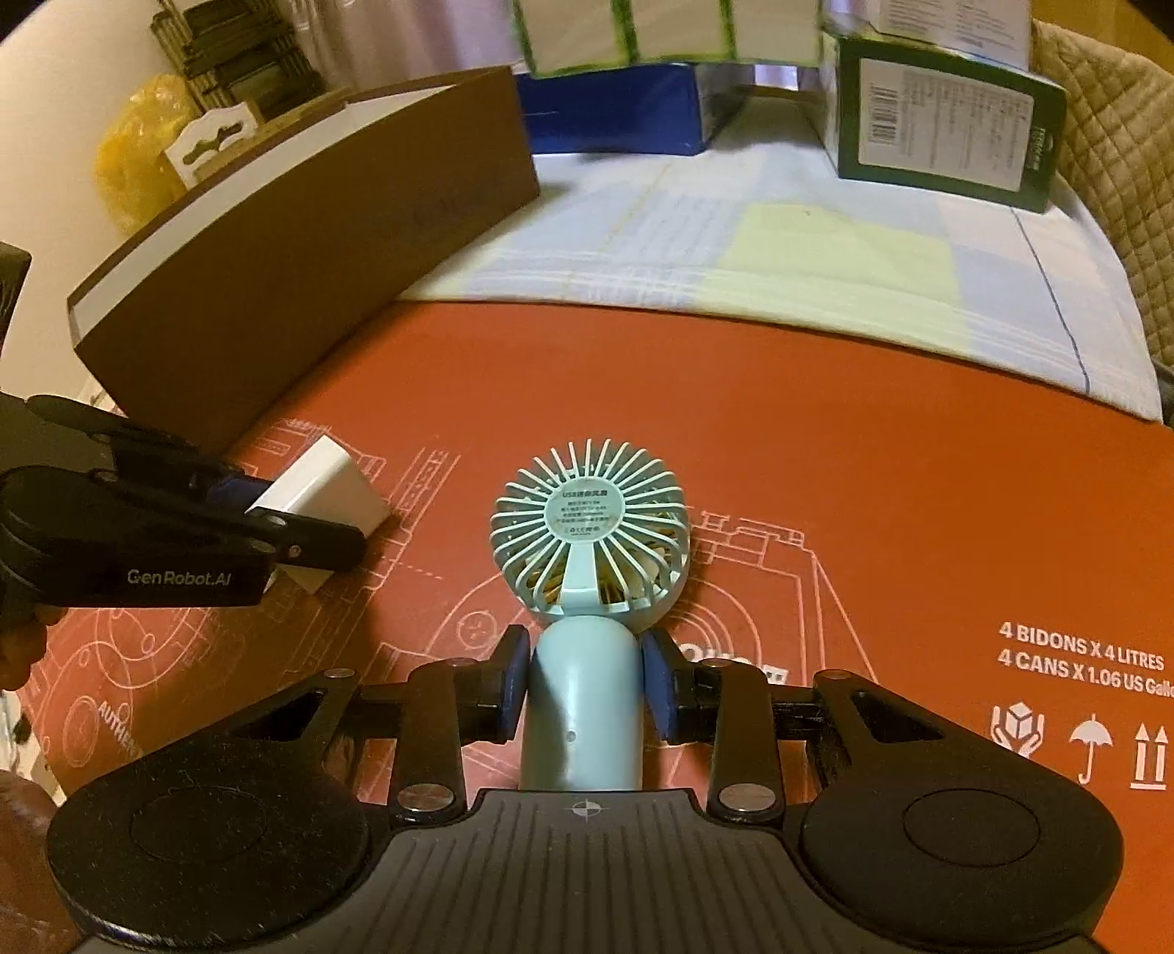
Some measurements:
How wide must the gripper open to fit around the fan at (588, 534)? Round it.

6 cm

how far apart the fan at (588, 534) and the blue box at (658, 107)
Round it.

42 cm

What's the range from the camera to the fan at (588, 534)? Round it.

15 cm

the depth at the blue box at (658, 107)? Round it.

38 cm

